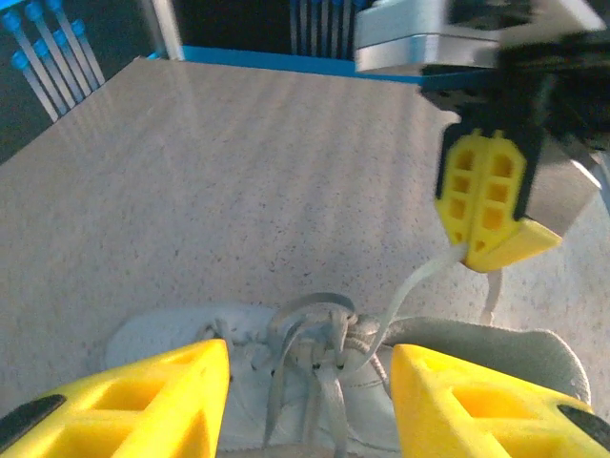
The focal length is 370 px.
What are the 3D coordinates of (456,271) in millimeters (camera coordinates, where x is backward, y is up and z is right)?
(-340, -39, 139)

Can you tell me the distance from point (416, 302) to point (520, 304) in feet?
0.291

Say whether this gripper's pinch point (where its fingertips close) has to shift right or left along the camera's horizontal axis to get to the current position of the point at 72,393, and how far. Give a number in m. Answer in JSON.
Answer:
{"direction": "left", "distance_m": 0.043}

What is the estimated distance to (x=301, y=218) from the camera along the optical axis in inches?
15.28

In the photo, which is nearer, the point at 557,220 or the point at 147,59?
the point at 557,220

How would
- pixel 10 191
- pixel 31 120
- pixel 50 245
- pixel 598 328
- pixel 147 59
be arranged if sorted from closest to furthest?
pixel 598 328, pixel 50 245, pixel 10 191, pixel 31 120, pixel 147 59

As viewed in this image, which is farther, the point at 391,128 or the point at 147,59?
the point at 147,59

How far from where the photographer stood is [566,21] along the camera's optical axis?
135mm

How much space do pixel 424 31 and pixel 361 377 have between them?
0.472 ft

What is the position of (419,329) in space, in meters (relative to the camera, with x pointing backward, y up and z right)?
(-0.209, -0.057, 0.065)

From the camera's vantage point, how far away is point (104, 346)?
0.296m

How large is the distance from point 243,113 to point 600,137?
44.6 centimetres

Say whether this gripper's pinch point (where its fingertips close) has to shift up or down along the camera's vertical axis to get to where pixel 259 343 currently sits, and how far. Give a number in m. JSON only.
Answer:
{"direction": "down", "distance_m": 0.030}

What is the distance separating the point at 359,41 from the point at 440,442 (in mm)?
138

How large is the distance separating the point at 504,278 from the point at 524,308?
32 mm

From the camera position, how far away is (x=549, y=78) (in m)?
0.145

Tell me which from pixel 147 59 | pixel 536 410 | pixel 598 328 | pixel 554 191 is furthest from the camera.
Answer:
pixel 147 59

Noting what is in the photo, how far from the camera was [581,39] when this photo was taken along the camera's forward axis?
0.138 m

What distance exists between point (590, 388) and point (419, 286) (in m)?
0.139

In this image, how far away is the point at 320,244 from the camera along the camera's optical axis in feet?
1.196

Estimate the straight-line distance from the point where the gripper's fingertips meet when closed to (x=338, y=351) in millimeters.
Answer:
87

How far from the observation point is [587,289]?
323mm

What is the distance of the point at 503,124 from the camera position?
158 millimetres

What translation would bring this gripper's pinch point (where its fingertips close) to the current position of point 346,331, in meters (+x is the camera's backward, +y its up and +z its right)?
(-0.082, -0.014, 0.018)

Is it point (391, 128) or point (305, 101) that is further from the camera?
point (305, 101)

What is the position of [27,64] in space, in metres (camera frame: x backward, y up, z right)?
(-0.474, 0.212, -0.358)

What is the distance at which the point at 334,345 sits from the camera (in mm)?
178
